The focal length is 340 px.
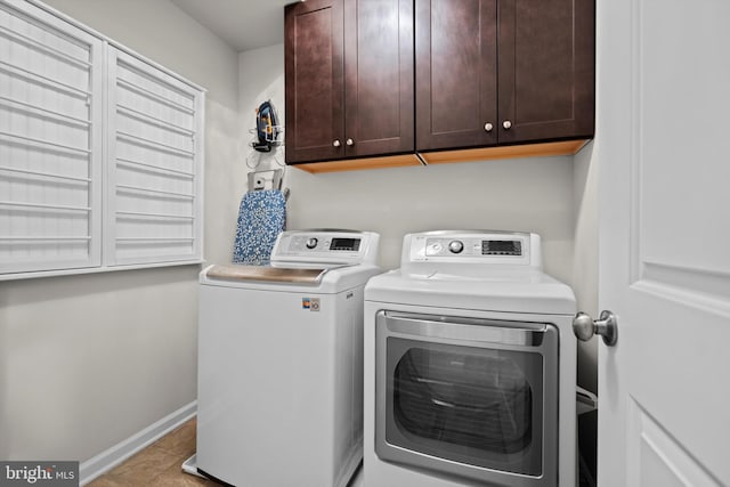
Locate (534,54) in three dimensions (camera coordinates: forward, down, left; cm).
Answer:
(146, -81, -72)

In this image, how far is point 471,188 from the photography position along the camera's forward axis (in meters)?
1.95

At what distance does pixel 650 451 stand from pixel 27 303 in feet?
6.56

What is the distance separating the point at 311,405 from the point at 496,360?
731 millimetres

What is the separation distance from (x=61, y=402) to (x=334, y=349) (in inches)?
49.8

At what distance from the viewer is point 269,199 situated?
2.27 m

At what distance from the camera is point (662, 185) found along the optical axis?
0.45 meters

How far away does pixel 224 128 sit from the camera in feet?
7.95

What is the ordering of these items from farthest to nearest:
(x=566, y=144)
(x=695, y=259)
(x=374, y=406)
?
(x=566, y=144)
(x=374, y=406)
(x=695, y=259)

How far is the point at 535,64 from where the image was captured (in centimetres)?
146

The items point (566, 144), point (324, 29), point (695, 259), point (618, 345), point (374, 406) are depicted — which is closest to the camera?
point (695, 259)

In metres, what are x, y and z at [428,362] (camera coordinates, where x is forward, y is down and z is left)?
(1.25, 0.43, -0.23)

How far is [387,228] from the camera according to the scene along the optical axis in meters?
2.12

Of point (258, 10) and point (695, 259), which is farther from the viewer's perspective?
point (258, 10)

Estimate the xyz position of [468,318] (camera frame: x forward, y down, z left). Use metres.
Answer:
(1.18, 0.26, -0.36)

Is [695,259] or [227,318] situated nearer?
[695,259]

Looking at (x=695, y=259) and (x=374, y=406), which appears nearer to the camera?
(x=695, y=259)

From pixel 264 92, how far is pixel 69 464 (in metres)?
2.35

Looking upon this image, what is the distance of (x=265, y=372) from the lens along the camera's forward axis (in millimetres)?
1422

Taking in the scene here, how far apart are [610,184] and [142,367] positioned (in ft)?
7.33

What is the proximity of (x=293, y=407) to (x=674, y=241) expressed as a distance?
1.35m

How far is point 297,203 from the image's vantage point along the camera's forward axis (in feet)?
7.73

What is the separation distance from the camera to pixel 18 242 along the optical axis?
136 centimetres
